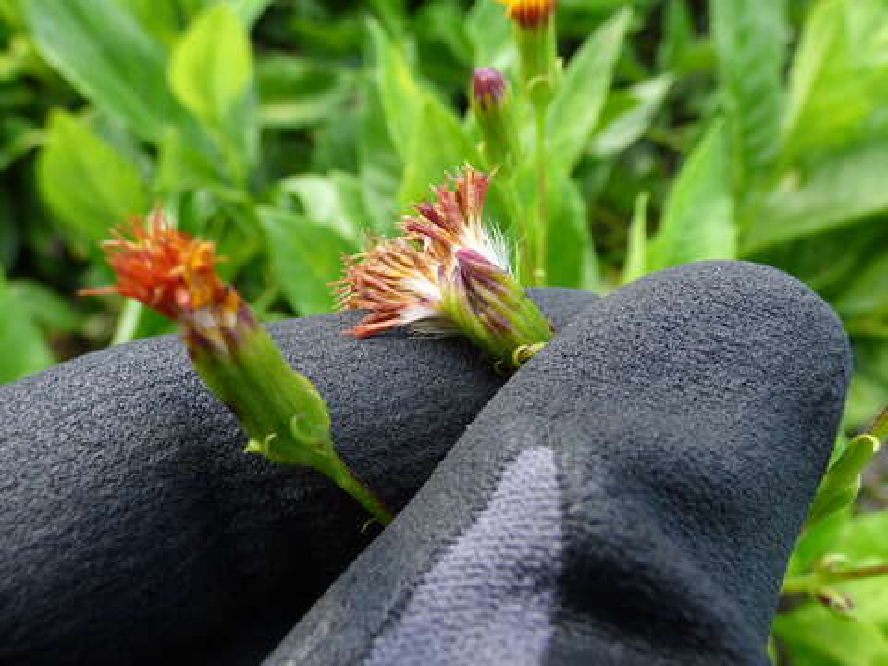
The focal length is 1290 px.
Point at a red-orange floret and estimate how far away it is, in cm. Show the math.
Pixel: (165, 269)
Endpoints: (102, 245), (237, 298)
Span in pixels = √((237 - 102)² + (298 - 245)²) = 145 px
True span ≈ 1.1 cm
Depth = focal length × true span / span in pixels = 1290 × 1.1 / 145 = 9.8 cm
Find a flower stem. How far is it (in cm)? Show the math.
Pixel: (541, 200)
Endpoints: (541, 285), (542, 104)
Span in pixels = √((542 - 541)² + (285 - 104)²) = 181 px
True span ≈ 2.0 cm
Depth = focal length × true span / span in pixels = 1290 × 2.0 / 181 = 14.3 cm
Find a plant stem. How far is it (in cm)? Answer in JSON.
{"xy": [361, 493], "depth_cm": 10.8}
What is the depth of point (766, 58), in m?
0.192
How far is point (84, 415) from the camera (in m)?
0.109
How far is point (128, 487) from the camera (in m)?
0.108
